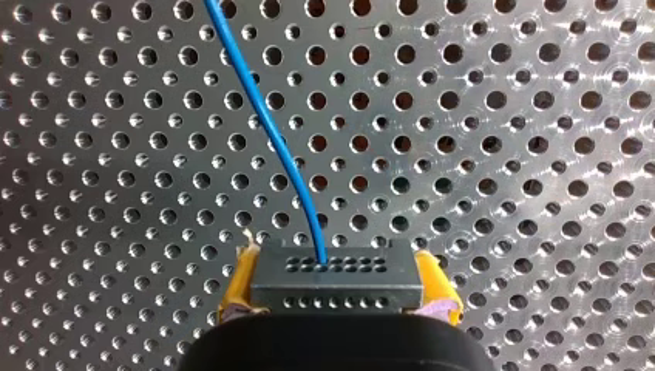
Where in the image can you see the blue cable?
(271, 122)

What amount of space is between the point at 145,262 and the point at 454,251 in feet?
0.542

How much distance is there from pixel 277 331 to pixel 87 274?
0.731 ft

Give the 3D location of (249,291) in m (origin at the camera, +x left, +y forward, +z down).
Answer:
(0.020, 0.117, 0.023)

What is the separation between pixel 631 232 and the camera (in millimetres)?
220

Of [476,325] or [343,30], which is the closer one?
[343,30]

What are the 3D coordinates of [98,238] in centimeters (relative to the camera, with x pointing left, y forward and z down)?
(12.6, 25.5, 2.2)

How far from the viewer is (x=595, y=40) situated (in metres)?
0.197

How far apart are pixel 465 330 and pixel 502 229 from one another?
5.9 cm

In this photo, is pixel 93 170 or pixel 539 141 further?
pixel 93 170

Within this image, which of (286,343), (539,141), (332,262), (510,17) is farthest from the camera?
(539,141)

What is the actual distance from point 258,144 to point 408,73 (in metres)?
0.078

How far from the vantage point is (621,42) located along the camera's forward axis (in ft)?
0.643

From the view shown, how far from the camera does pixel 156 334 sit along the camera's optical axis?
270mm

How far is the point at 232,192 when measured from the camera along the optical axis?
0.778 ft

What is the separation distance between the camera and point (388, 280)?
109 mm

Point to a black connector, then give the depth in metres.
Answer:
(335, 285), 0.108 metres

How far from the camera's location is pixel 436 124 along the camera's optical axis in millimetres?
215

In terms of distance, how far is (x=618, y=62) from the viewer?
198mm
